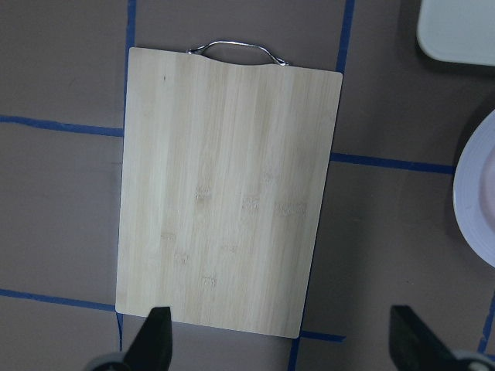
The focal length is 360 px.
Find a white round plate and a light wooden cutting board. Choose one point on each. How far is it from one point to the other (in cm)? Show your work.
White round plate: at (475, 173), depth ≈ 39.2 cm
Light wooden cutting board: at (227, 142), depth ≈ 42.0 cm
Difference across the image ≈ 27.5 cm
Depth difference = 42.0 − 39.2 = 2.8 cm
Straight-line distance = √(difference across the image² + depth difference²) = √(27.5² + 2.8²) = 27.6 cm
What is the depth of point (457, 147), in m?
0.414
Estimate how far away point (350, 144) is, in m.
0.420
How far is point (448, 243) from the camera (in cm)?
43.7
